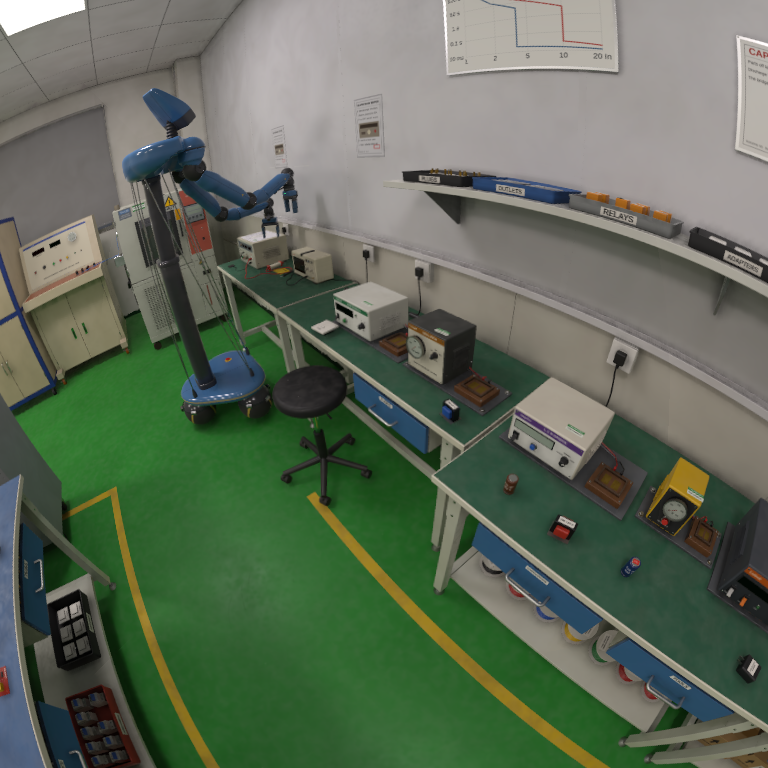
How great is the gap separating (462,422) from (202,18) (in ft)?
11.99

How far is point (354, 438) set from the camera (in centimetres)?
199.9

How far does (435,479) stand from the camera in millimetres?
887

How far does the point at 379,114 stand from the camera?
1276 millimetres

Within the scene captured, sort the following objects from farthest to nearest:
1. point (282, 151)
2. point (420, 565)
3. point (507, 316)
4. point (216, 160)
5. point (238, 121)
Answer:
point (216, 160), point (238, 121), point (282, 151), point (420, 565), point (507, 316)

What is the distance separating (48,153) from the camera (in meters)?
2.16

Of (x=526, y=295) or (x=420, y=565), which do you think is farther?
(x=420, y=565)

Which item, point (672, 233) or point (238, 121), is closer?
point (672, 233)

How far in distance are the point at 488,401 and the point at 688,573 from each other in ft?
2.53

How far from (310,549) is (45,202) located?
14.793 ft

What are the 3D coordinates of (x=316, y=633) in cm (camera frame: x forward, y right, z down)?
(117.5, -26.4, 97.6)

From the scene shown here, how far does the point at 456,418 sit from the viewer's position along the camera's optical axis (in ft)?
3.41

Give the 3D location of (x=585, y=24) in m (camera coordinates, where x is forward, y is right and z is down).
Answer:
(0.519, 0.542, -0.968)

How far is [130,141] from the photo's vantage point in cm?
278.7

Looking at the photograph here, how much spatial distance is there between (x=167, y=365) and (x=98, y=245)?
1492mm

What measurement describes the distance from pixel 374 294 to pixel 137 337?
10.575ft

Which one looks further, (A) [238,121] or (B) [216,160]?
(B) [216,160]

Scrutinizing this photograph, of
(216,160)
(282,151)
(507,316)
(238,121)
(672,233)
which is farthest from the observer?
(216,160)

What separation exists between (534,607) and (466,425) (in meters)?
0.75

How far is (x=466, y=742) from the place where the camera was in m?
0.79

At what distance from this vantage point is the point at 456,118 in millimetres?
1027

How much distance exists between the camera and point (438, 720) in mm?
876

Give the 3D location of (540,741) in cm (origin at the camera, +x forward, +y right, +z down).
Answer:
(74.6, 55.1, 125.8)
